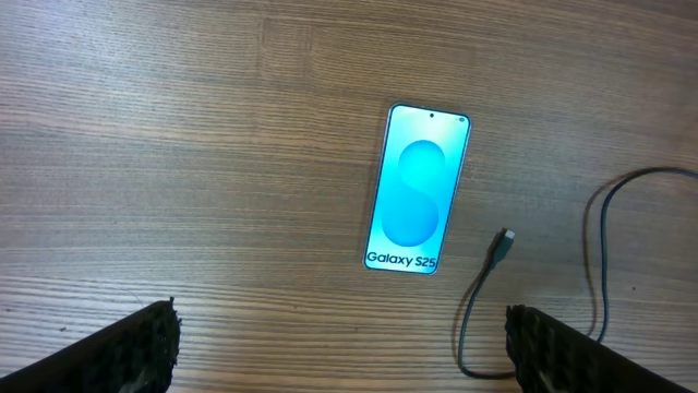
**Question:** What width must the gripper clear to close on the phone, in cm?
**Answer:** 6.9

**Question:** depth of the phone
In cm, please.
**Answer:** 29.1

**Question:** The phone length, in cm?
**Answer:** 14.4

